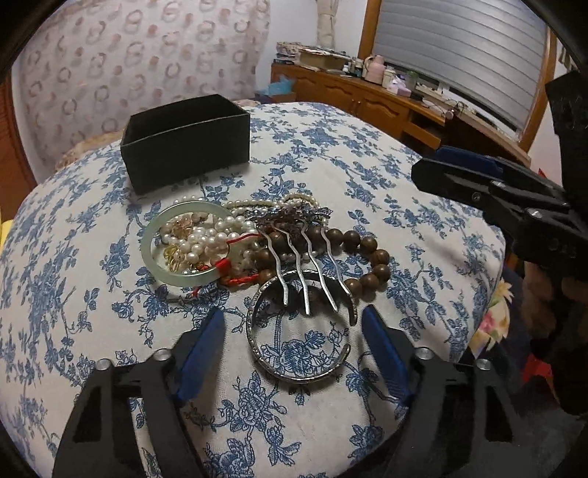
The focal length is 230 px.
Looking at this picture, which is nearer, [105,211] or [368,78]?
[105,211]

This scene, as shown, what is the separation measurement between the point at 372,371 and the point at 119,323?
159 millimetres

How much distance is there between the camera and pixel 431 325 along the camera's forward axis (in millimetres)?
133

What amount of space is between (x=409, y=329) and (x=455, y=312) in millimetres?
51

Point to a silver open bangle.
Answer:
(254, 346)

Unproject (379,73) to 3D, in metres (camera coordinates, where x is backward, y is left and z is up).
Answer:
(-1.178, -0.621, 1.277)

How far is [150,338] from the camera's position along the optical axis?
10.7 cm

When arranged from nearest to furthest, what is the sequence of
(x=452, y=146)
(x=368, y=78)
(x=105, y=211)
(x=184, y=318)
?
(x=184, y=318) < (x=105, y=211) < (x=452, y=146) < (x=368, y=78)

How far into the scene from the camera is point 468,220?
0.226 meters

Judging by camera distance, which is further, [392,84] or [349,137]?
[392,84]

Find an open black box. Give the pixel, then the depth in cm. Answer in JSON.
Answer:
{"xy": [187, 143], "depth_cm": 17.5}

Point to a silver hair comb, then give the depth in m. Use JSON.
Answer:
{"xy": [294, 253], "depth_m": 0.145}

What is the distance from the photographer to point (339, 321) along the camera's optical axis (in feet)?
0.430

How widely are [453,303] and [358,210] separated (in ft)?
0.390

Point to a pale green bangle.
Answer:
(150, 234)

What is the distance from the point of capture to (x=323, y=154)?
0.859 ft

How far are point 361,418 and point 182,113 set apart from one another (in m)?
0.365

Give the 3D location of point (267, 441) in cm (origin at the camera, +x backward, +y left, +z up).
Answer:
(-8.2, 1.3, -9.5)

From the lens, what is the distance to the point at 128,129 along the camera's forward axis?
0.572ft

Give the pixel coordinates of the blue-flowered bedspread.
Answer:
[73,294]

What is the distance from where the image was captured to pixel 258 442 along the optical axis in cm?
8.1

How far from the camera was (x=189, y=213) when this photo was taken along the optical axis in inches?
6.31
